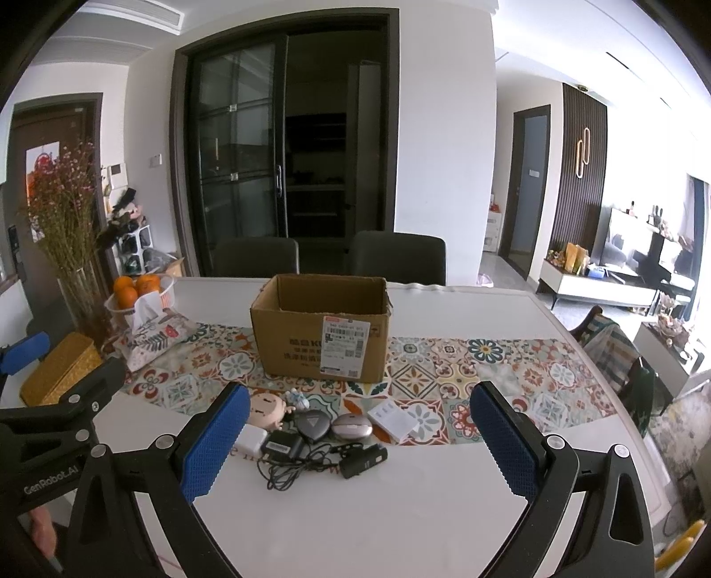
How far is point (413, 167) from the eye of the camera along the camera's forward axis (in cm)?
144.5

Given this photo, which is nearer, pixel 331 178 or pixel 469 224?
pixel 469 224

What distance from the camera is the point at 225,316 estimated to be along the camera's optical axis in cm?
69.9

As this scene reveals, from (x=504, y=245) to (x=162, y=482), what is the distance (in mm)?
4190

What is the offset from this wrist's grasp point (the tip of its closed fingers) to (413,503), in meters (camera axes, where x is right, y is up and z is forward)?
(0.073, -0.234, 0.172)

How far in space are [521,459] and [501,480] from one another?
1.222 ft

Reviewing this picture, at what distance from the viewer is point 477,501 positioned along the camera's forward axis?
0.954 feet

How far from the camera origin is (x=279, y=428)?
38.0 cm

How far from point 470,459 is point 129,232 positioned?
2.324 metres

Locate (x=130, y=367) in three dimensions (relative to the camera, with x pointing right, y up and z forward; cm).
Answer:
(-51.1, -13.7, 44.1)

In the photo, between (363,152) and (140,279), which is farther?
(363,152)

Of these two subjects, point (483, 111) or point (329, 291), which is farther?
point (483, 111)

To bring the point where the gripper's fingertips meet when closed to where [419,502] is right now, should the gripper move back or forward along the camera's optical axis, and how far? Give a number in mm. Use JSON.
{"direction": "forward", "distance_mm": 172}

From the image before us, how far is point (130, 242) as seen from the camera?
1.519 metres

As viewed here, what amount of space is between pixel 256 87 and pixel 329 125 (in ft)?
4.782

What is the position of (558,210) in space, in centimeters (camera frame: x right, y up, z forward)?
(202.9, 97.5, 213.0)

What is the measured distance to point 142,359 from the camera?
1.564ft

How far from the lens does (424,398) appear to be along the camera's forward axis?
18.68 inches

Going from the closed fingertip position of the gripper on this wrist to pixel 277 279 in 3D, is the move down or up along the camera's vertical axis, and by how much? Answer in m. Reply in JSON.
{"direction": "up", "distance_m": 0.094}

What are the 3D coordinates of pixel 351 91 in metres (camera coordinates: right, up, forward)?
(-0.055, 1.437, 1.422)

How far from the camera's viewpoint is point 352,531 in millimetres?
265

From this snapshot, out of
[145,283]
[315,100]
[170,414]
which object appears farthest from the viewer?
[315,100]

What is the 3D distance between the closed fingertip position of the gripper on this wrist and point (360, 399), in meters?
0.371

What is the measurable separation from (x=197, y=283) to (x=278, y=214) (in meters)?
1.002

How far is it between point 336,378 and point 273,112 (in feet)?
5.639

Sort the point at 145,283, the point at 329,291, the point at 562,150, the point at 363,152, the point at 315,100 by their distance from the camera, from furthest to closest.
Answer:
the point at 315,100
the point at 562,150
the point at 363,152
the point at 145,283
the point at 329,291

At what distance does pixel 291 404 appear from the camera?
448 millimetres
